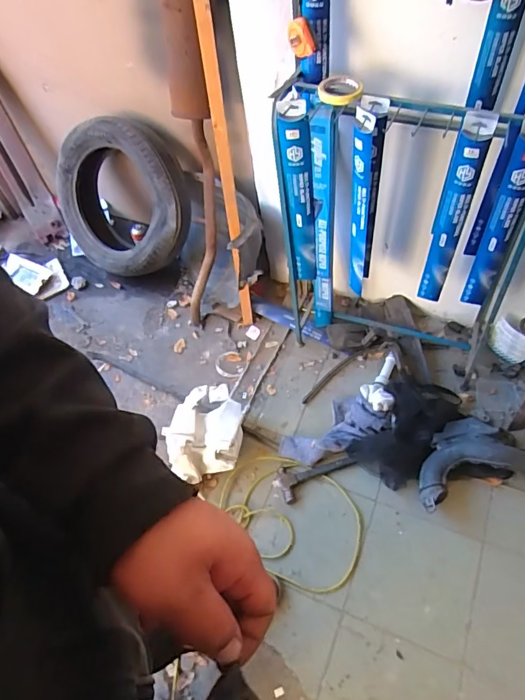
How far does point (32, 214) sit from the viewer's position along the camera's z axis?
200.9 centimetres

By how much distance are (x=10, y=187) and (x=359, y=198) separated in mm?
1553

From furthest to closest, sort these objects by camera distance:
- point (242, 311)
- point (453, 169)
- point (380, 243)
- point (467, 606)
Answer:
point (242, 311) → point (380, 243) → point (467, 606) → point (453, 169)

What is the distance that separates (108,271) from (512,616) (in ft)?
5.74

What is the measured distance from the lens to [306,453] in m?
1.40

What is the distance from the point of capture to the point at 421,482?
1268mm

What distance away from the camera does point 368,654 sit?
1.11 m

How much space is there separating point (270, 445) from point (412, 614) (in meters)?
0.59

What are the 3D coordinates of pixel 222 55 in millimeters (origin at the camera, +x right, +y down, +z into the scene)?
(-117, -874, 1370)

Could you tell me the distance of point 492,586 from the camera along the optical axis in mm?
1156

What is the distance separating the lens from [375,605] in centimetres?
117.4

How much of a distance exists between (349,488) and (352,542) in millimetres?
149

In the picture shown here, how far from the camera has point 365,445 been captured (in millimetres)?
1377

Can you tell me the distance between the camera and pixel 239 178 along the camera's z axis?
5.602 ft

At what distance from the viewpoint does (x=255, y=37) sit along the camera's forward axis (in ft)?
4.00

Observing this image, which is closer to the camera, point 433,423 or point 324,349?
point 433,423

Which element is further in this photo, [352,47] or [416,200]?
[416,200]

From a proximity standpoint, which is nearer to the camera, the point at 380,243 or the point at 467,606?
the point at 467,606

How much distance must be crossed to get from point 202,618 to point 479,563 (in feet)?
3.80

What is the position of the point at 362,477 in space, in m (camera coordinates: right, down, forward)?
(0.301, 0.380, 1.358)

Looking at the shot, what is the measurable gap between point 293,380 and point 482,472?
0.65 m

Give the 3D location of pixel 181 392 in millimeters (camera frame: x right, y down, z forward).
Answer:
(-268, 142, 1574)

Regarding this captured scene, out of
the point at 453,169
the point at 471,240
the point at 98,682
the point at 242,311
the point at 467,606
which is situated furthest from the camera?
the point at 242,311
